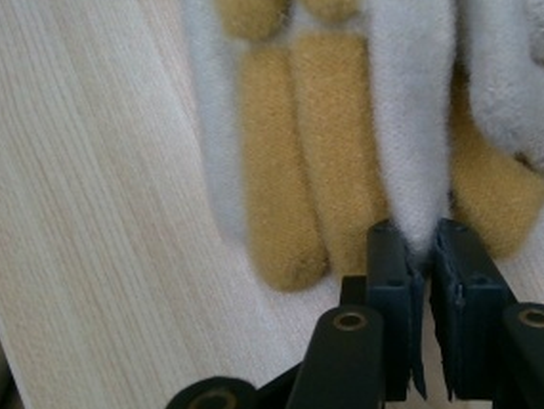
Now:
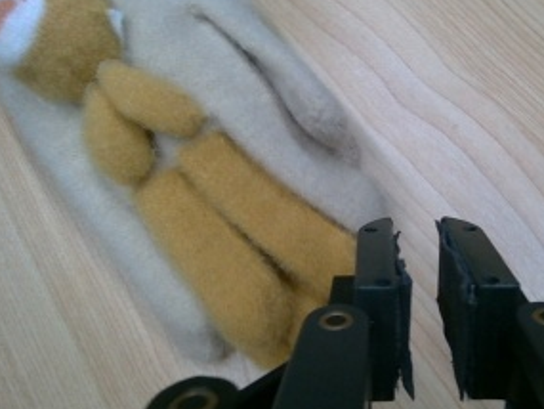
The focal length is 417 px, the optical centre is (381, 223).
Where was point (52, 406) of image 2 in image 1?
[202, 265]
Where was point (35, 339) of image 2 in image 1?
[184, 191]
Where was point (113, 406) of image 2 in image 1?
[263, 278]
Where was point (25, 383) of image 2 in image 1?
[176, 236]
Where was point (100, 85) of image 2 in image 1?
out of view
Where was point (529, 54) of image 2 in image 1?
out of view
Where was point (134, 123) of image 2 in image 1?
out of view
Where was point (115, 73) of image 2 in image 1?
out of view
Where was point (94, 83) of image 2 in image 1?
out of view
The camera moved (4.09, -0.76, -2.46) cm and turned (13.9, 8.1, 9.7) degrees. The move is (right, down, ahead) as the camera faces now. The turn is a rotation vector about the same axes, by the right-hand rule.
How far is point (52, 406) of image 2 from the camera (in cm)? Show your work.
In image 1: (202, 265)
Lens distortion: small
Corrected for the turn = (202, 265) rotated by (-13.9, -8.1, -9.7) degrees = (132, 420)
Parallax in x = 132 - 52 = 80 px
Pixels from centre = 132 - 381 = -249 px
Depth = (focal length * move right - pixels from centre * move ahead) / parallax = (417 * 4.09 - (-249) * (-2.46)) / 80 = (1705.53 - 612.54) / 80 = 1092.99 / 80 = 13.7 cm
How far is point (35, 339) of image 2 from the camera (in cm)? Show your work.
In image 1: (184, 191)
Lens distortion: small
Corrected for the turn = (184, 191) rotated by (-13.9, -8.1, -9.7) degrees = (107, 337)
Parallax in x = 107 - 35 = 72 px
Pixels from centre = 107 - 381 = -274 px
Depth = (focal length * move right - pixels from centre * move ahead) / parallax = (417 * 4.09 - (-274) * (-2.46)) / 72 = (1705.53 - 674.04) / 72 = 1031.49 / 72 = 14.3 cm
